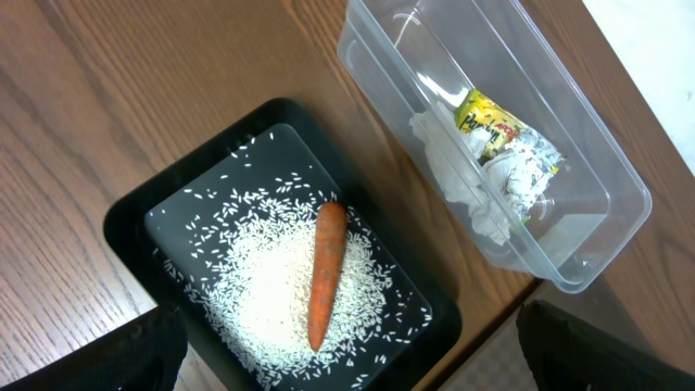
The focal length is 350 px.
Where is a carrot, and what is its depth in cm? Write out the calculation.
Pixel: (331, 221)
Opposite edges: (320, 345), (333, 203)
Span in pixels = √((333 − 320)² + (345 − 203)²) = 143 px
Actual span ≈ 12.6 cm
Distance = focal length × actual span / span in pixels = 350 × 12.6 / 143 = 30.8 cm
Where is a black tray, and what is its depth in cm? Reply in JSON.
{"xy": [143, 229], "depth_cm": 29.8}
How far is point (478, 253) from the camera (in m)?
0.376
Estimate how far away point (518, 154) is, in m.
0.351
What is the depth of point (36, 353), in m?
0.275
